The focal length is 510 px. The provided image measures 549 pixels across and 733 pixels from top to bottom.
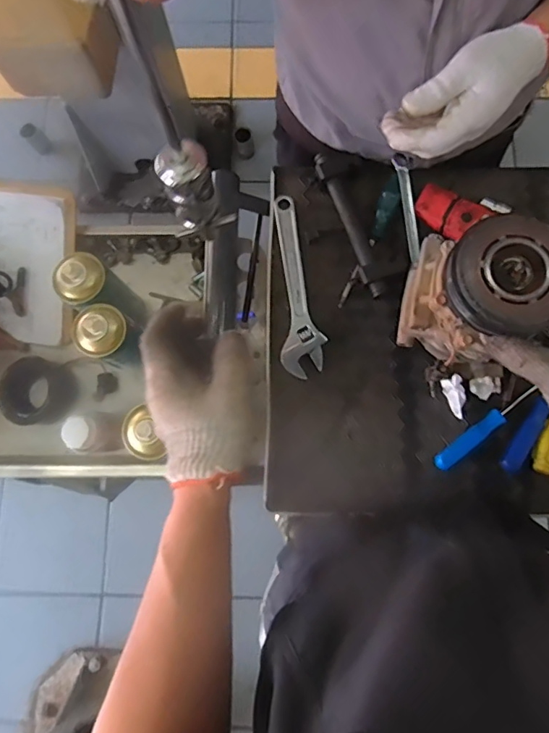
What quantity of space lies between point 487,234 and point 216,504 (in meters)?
0.34

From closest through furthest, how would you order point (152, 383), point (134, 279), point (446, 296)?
point (152, 383), point (446, 296), point (134, 279)

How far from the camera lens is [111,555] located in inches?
54.04

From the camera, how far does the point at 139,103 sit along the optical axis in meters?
1.26

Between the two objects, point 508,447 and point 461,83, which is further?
point 508,447

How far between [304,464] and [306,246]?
27.7 cm

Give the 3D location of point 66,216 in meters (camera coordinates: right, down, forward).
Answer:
(-0.288, -0.208, 0.693)

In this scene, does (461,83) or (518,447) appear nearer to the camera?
(461,83)

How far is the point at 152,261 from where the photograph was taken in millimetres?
760

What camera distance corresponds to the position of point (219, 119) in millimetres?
1632

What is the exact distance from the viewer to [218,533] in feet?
1.38

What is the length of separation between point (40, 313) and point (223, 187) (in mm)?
321

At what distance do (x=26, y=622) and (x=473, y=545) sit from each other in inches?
57.26

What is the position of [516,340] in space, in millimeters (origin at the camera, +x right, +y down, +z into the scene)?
(220, -24, 455)

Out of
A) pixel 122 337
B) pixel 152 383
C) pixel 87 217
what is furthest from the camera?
pixel 87 217

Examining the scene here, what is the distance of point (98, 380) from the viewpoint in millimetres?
707

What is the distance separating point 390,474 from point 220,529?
0.26 metres

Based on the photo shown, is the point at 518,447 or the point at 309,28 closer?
the point at 309,28

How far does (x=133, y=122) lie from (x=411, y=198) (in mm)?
951

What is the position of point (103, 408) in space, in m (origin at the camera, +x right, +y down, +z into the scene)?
(-0.239, 0.058, 0.718)

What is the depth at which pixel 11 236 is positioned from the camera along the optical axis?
695mm

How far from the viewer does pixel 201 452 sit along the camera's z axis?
417 mm

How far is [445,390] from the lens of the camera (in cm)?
63.2
